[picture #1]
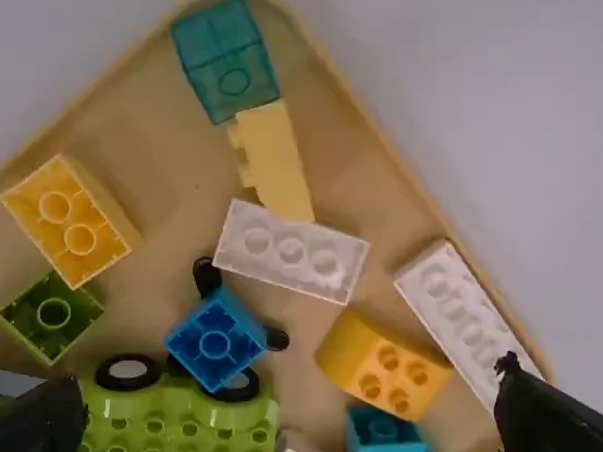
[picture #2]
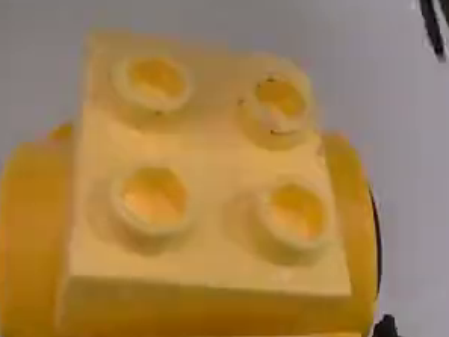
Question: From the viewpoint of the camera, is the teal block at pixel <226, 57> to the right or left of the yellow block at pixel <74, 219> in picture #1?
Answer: right

